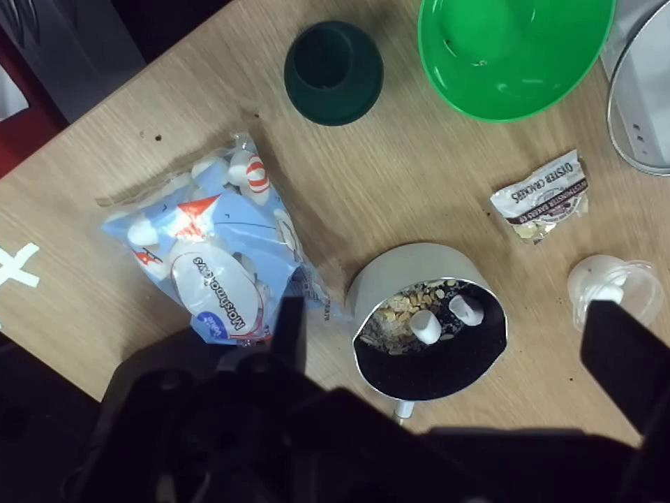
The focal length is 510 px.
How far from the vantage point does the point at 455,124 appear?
0.498 meters

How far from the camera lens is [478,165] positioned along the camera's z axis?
1.712 ft

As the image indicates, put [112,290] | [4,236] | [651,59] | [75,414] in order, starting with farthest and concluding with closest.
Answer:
1. [75,414]
2. [112,290]
3. [4,236]
4. [651,59]

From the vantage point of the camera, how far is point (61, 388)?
1.359m

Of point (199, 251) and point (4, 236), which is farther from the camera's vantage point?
point (4, 236)

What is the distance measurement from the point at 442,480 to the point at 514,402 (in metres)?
0.697

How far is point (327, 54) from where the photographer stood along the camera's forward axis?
1.338ft

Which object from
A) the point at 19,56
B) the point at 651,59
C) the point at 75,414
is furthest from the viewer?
the point at 75,414

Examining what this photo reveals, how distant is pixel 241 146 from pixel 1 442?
1.293 metres

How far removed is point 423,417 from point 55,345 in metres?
0.460

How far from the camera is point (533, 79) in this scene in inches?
17.37

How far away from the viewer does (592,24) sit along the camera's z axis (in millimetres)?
403

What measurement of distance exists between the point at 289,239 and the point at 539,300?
1.089 feet

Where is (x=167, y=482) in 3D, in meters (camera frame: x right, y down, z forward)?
(-0.027, 0.037, 0.082)

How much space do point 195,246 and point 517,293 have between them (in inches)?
15.00

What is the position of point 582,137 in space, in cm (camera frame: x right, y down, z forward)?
(25.5, -11.7, 52.0)

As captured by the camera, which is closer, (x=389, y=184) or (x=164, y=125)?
(x=164, y=125)

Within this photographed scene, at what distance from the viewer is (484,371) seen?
0.565 m

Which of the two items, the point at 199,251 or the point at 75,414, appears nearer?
the point at 199,251

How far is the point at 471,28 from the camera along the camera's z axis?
451 millimetres

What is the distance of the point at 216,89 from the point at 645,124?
1.275 feet

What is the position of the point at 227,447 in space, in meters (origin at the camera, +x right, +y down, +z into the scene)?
(-0.024, 0.044, 0.115)

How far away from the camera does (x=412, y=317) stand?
593 millimetres
